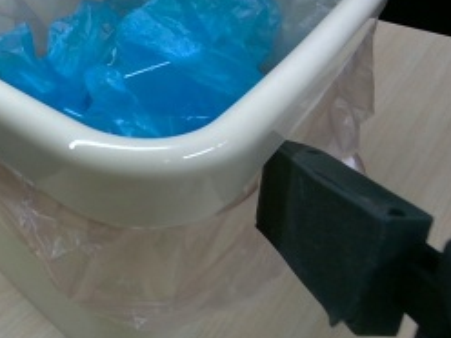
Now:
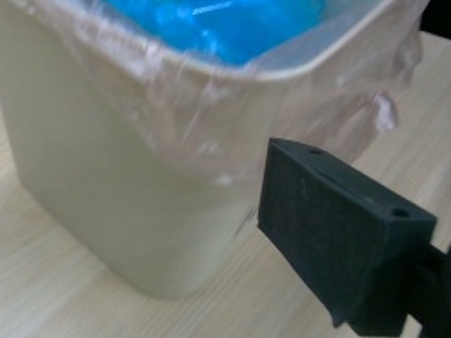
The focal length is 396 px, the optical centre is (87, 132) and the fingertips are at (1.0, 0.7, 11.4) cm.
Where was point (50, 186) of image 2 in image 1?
[10, 260]
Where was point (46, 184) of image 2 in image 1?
[7, 258]
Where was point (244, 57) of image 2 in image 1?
[180, 126]
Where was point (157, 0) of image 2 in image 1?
[91, 59]
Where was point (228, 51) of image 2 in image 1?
[162, 122]
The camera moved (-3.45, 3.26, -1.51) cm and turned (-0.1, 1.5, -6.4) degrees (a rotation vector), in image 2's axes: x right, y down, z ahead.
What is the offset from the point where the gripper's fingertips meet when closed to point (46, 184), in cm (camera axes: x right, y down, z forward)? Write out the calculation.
Same point in image 1: (7, 258)
Lens distortion: small
Without the rotation = (7, 258) rotated by (0.1, -1.5, 6.4) degrees = (-17, 248)
Disparity in y = 248 - 184 = 64 px
Pixels from centre = 248 - 132 = 116 px
Depth = (focal length * move down - pixels from centre * move ahead) / disparity = (396 * 3.26 - 116 * (-1.51)) / 64 = (1290.96 - (-175.16)) / 64 = 1466.12 / 64 = 22.9 cm
Right of the camera = (x - centre x) * depth / focal length = (46 - 87) * 22.9 / 396 = -2.4 cm
Down from the camera = (y - centre y) * depth / focal length = (184 - 132) * 22.9 / 396 = 3.0 cm
From the fingertips = (right, down, depth) - fingertips = (-2.4, 3.0, 22.9) - (1.0, 0.7, 11.4) = (-3.4, 2.3, 11.5) cm
Would closing now pinch that exact spot? no
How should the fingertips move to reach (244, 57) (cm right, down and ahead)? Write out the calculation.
Same point in image 1: (180, 126)
Lens distortion: small
Without the rotation = (180, 126) rotated by (0.1, -1.5, 6.4) degrees = (169, 135)
Disparity in y = 135 - 57 = 78 px
Pixels from centre = 135 - 132 = 3 px
Depth = (focal length * move down - pixels from centre * move ahead) / disparity = (396 * 3.26 - 3 * (-1.51)) / 78 = (1290.96 - (-4.53)) / 78 = 1295.49 / 78 = 16.6 cm
Right of the camera = (x - centre x) * depth / focal length = (244 - 87) * 16.6 / 396 = 6.6 cm
Down from the camera = (y - centre y) * depth / focal length = (57 - 132) * 16.6 / 396 = -3.1 cm
From the fingertips = (right, down, depth) - fingertips = (6.6, -3.1, 16.6) - (1.0, 0.7, 11.4) = (5.6, -3.8, 5.2) cm
Would closing now pinch that exact spot? no
